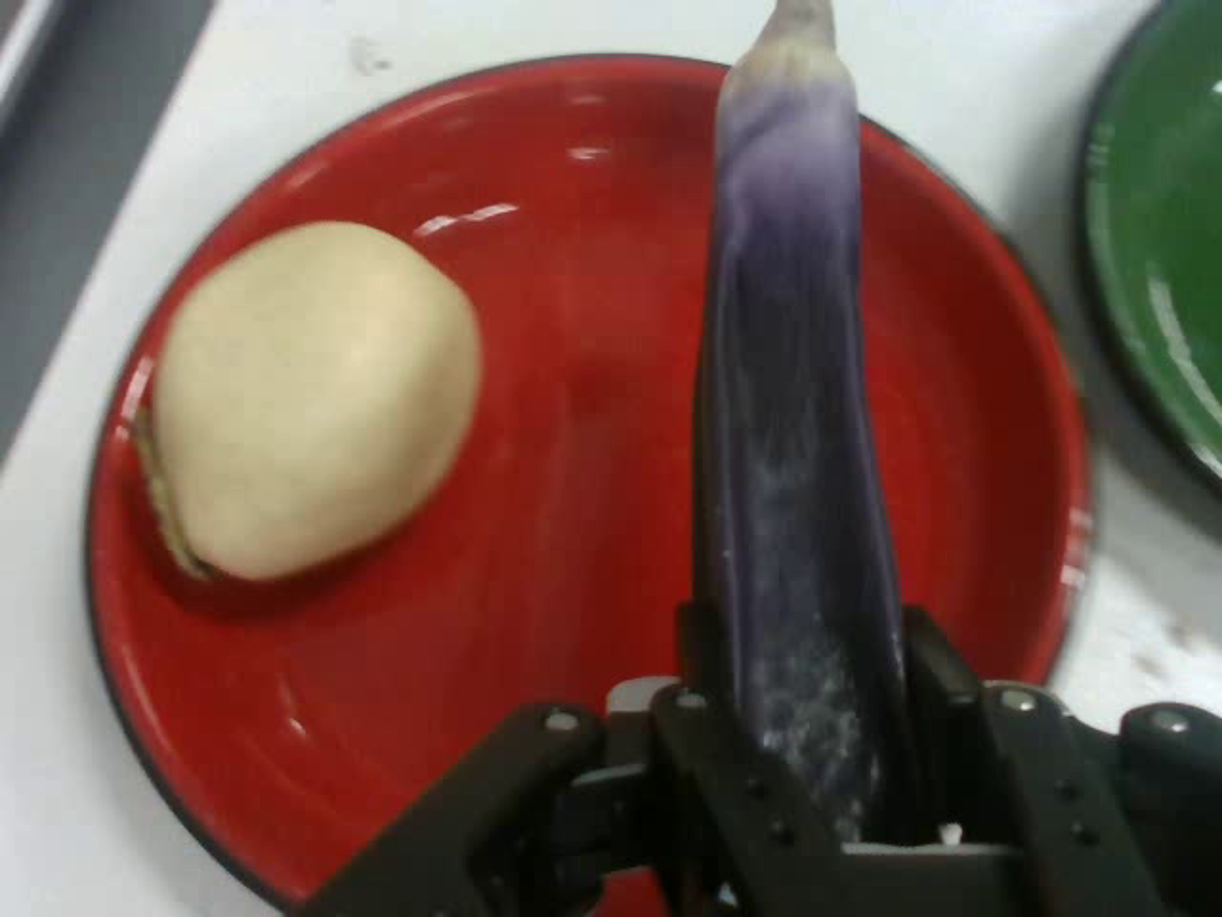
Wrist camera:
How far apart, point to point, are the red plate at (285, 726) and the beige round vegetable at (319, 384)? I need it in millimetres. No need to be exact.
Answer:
about 90 mm
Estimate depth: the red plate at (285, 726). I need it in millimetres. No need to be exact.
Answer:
about 289 mm
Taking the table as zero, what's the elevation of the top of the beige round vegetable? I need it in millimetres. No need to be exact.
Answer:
about 65 mm
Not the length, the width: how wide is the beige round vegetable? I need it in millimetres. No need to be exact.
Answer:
about 84 mm
